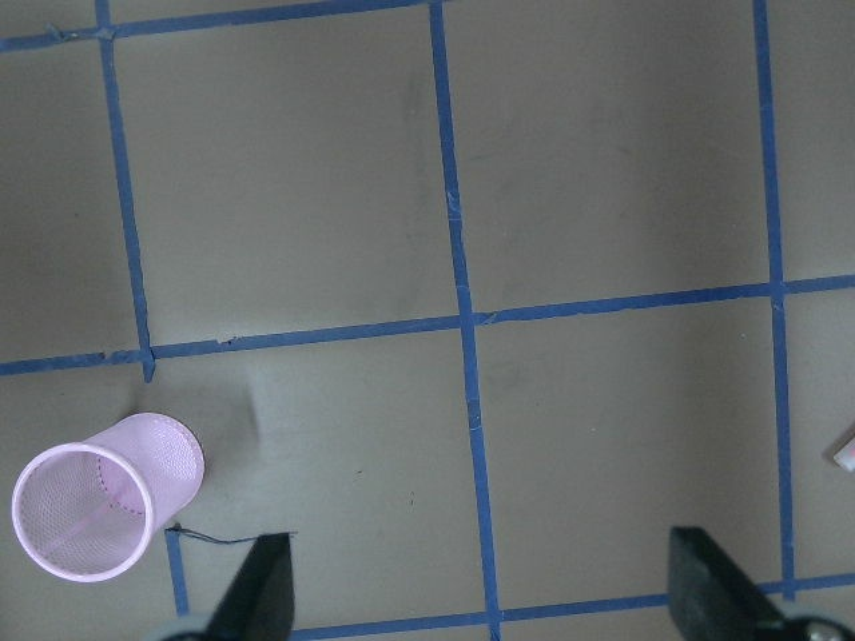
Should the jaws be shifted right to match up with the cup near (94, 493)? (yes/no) no
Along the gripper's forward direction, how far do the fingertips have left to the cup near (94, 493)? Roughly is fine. about 0.29 m
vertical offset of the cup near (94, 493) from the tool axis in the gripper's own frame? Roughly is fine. down: 0.10 m
